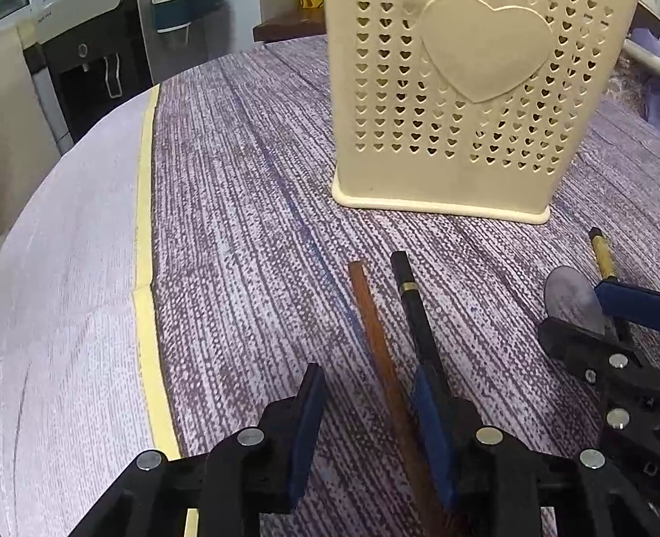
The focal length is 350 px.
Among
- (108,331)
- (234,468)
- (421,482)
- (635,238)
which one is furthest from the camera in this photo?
(635,238)

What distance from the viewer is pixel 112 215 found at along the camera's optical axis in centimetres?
20.4

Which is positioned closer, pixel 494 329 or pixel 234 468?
pixel 234 468

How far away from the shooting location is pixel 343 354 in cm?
13.5

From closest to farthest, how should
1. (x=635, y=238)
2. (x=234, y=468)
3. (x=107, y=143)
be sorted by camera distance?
1. (x=234, y=468)
2. (x=635, y=238)
3. (x=107, y=143)

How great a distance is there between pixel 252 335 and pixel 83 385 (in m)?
0.091

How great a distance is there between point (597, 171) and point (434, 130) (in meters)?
0.185

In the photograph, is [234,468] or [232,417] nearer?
[234,468]

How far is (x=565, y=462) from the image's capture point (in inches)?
2.20

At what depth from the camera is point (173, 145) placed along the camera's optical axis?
0.255 metres

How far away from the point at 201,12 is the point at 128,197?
592 mm

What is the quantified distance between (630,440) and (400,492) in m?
0.076

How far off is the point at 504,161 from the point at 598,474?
15.2 cm

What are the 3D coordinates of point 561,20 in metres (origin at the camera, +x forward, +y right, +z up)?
(0.090, 0.088, 0.103)

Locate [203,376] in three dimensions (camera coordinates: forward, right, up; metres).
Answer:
(0.131, -0.052, -0.043)

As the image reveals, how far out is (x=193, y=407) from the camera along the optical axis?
4.82 inches

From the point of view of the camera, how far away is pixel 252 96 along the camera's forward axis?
304 mm

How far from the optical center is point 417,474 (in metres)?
0.101

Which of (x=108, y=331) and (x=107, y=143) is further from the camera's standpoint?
(x=107, y=143)

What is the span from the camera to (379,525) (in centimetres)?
9.2

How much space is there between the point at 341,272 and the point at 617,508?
0.141m

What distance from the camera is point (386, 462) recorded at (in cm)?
10.6

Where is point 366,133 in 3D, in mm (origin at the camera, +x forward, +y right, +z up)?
(157, 16, 65)
